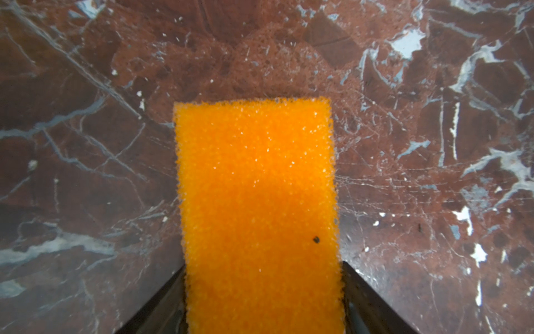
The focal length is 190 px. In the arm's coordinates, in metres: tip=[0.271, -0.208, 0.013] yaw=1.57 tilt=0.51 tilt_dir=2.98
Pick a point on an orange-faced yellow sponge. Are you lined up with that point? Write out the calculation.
Orange-faced yellow sponge: pixel (254, 150)
Spot straight below the gripper: (263, 267)
Gap right in the picture ≈ -0.005 m
Gap up in the picture ≈ 0.057 m
Picture right, in the arm's axes = (cos(yaw), sin(yaw)) = (cos(1.57), sin(1.57)) = (0.001, 1.000)
Picture up, in the arm's axes = (-sin(yaw), cos(yaw)) = (-1.000, 0.001)
Move = gap right * picture right + gap up * picture up = -0.005 * (0.001, 1.000) + 0.057 * (-1.000, 0.001) = (-0.057, -0.005) m
Target = tip + move = (0.271, -0.208) + (-0.057, -0.005) = (0.214, -0.213) m
Distance to move = sqrt((-0.057)^2 + (-0.005)^2) = 0.057 m
Lined up (within 0.02 m)? 0.057 >= 0.02, so no
